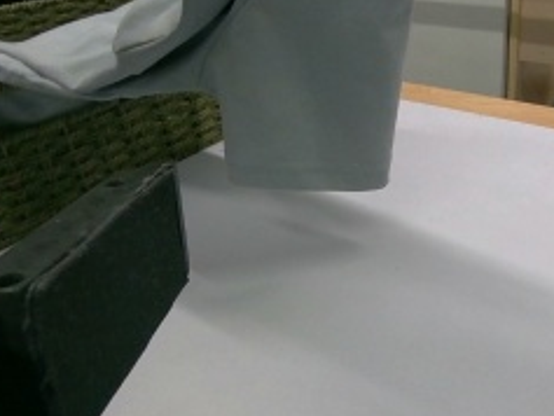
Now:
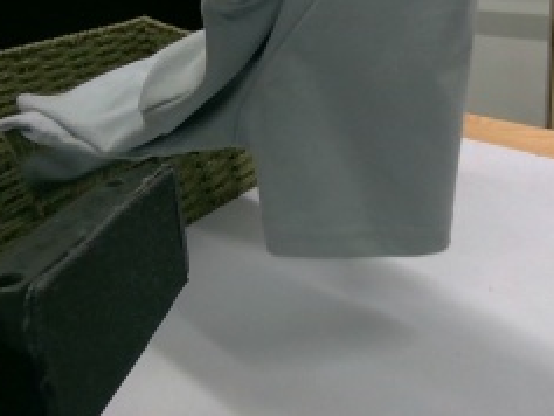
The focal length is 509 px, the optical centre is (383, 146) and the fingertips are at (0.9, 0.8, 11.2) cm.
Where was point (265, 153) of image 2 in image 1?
[229, 94]
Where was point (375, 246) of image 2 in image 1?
[324, 180]
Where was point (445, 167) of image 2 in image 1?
[387, 112]
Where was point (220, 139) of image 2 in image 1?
[187, 82]
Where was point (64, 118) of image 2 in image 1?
[30, 59]
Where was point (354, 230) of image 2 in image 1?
[306, 165]
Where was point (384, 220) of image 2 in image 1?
[333, 158]
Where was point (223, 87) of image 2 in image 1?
[193, 36]
